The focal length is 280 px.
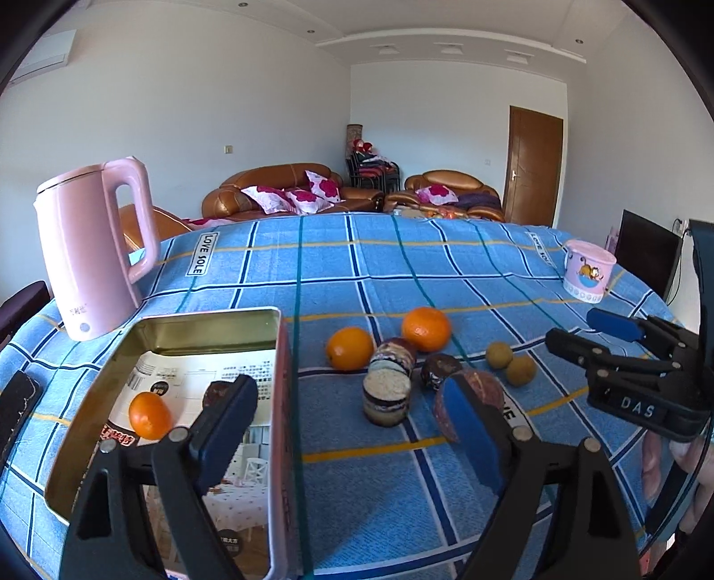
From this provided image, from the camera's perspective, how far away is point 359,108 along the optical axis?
12.100ft

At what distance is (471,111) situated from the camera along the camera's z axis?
3.021m

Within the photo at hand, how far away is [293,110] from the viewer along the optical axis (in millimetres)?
2766

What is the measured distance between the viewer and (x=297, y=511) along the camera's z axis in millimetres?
120

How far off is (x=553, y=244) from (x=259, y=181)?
2589 mm

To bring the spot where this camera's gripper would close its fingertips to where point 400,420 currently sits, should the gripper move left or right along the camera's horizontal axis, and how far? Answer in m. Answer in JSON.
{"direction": "right", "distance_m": 0.035}

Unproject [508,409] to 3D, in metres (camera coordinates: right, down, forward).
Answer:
(0.125, 0.082, 0.175)

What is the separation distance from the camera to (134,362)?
190mm

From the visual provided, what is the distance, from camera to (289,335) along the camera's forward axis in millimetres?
264

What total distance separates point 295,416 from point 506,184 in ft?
14.511

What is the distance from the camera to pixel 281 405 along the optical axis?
0.480ft

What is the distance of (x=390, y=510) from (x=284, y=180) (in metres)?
3.010

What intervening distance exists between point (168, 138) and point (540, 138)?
466.0cm

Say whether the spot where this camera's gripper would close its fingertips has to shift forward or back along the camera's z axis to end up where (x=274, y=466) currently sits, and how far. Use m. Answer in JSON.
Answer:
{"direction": "back", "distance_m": 0.024}

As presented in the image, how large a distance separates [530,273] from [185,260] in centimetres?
57.6

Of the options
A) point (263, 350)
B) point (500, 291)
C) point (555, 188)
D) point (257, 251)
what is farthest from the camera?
point (555, 188)

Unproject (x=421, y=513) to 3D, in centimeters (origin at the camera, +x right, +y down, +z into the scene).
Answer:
(4.0, 11.7, 11.6)

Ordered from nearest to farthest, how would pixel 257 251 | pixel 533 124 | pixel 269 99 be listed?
pixel 257 251 < pixel 269 99 < pixel 533 124

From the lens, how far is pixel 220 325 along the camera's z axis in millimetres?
224

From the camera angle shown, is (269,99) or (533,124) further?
(533,124)

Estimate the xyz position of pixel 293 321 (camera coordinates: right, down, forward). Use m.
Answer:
(-0.058, 0.017, 0.281)

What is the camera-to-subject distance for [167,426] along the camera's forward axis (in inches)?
5.78

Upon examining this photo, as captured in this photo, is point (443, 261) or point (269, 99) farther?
point (269, 99)

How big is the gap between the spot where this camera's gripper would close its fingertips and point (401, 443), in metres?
0.074

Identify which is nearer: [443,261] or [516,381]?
[516,381]

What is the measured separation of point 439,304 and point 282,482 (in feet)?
0.864

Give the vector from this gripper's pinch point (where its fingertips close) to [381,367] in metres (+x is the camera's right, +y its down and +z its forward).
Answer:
(0.023, 0.010, 0.063)
